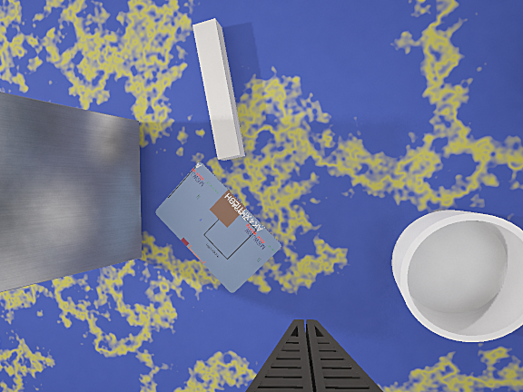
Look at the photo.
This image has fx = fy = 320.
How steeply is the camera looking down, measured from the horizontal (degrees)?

77

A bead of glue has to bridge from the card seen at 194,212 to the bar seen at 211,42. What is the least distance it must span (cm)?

1.3

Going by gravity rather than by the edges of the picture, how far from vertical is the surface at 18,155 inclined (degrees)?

17

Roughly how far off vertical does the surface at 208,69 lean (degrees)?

90

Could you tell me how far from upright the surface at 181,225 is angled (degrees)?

90

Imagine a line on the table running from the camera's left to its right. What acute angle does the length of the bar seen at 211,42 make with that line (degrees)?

80

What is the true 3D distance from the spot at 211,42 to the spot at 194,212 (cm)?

11.6

